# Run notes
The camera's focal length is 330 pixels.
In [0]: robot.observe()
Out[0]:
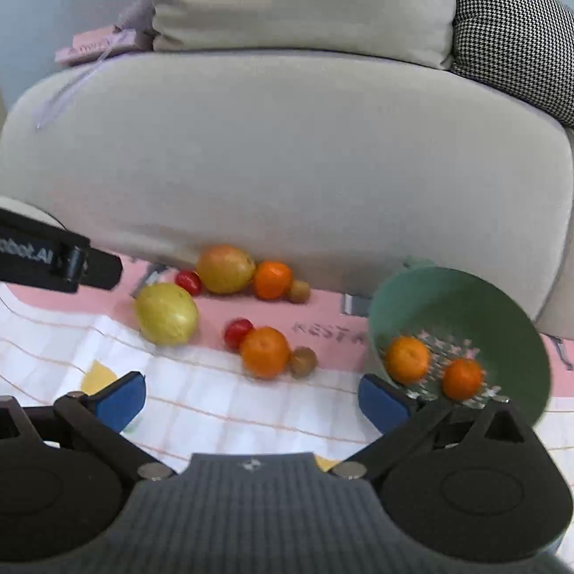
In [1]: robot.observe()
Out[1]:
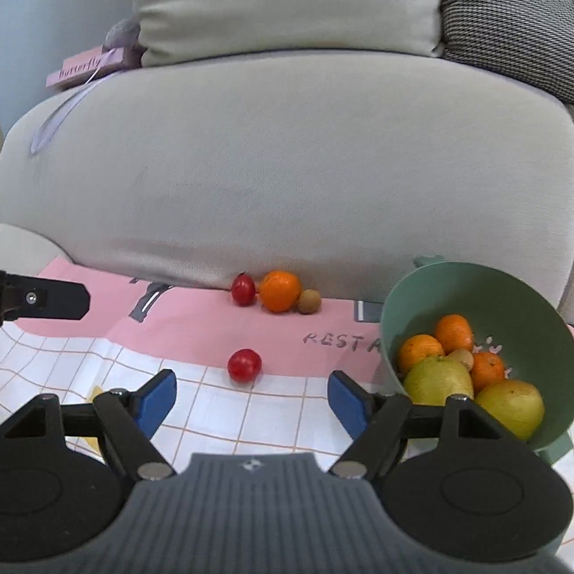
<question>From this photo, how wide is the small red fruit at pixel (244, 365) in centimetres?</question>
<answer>approx. 3.1 cm</answer>
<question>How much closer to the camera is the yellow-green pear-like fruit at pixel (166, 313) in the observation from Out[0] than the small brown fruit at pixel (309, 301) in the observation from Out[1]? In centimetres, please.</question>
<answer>7.1 cm</answer>
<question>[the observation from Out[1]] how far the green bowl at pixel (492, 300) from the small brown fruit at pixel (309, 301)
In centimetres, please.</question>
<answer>approx. 19.9 cm</answer>
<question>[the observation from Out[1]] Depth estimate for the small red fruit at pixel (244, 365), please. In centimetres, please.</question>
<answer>approx. 28.6 cm</answer>
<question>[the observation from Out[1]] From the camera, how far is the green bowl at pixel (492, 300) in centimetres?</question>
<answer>approx. 27.6 cm</answer>
